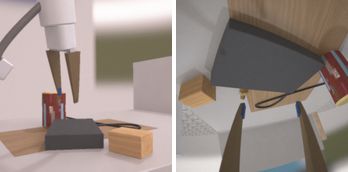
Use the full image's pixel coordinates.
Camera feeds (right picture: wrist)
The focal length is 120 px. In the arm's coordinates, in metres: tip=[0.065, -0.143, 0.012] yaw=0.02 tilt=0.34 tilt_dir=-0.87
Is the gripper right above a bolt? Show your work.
Bolt: pixel (243, 93)
Spot straight below the gripper: (259, 64)
Gap right in the image ≈ -0.045 m
Gap up in the image ≈ -0.097 m
Image right, in the arm's axes = (cos(yaw), sin(yaw)) = (cos(0.02), sin(0.02)) = (1.000, 0.020)
Image up, in the arm's axes = (-sin(yaw), cos(yaw)) = (-0.020, 1.000)
Move = gap right * image right + gap up * image up = -0.045 * (1.000, 0.020) + (-0.097) * (-0.020, 1.000) = (-0.043, -0.098) m
Goal = tip + move = (0.065, -0.143) + (-0.043, -0.098) = (0.022, -0.241) m
Distance to move = sqrt((-0.043)^2 + (-0.098)^2) = 0.107 m
Lined up (within 0.02 m)? 0.107 >= 0.02, so no
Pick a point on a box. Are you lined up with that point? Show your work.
Box: pixel (261, 60)
Spot straight below the gripper: (259, 64)
Gap right in the image ≈ 0.003 m
Gap up in the image ≈ 0.006 m
Image right, in the arm's axes = (cos(yaw), sin(yaw)) = (cos(0.02), sin(0.02)) = (1.000, 0.020)
Image up, in the arm's axes = (-sin(yaw), cos(yaw)) = (-0.020, 1.000)
Move = gap right * image right + gap up * image up = 0.003 * (1.000, 0.020) + 0.006 * (-0.020, 1.000) = (0.003, 0.006) m
Goal = tip + move = (0.065, -0.143) + (0.003, 0.006) = (0.068, -0.137) m
Distance to move = sqrt(0.003^2 + 0.006^2) = 0.007 m
Lined up (within 0.02 m)? 0.007 < 0.02, so yes
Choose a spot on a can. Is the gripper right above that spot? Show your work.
Can: pixel (340, 78)
Spot straight below the gripper: (259, 64)
Gap right in the image ≈ 0.143 m
Gap up in the image ≈ -0.031 m
Image right, in the arm's axes = (cos(yaw), sin(yaw)) = (cos(0.02), sin(0.02)) = (1.000, 0.020)
Image up, in the arm's axes = (-sin(yaw), cos(yaw)) = (-0.020, 1.000)
Move = gap right * image right + gap up * image up = 0.143 * (1.000, 0.020) + (-0.031) * (-0.020, 1.000) = (0.144, -0.028) m
Goal = tip + move = (0.065, -0.143) + (0.144, -0.028) = (0.209, -0.171) m
Distance to move = sqrt(0.144^2 + (-0.028)^2) = 0.147 m
Lined up (within 0.02 m)? 0.147 >= 0.02, so no
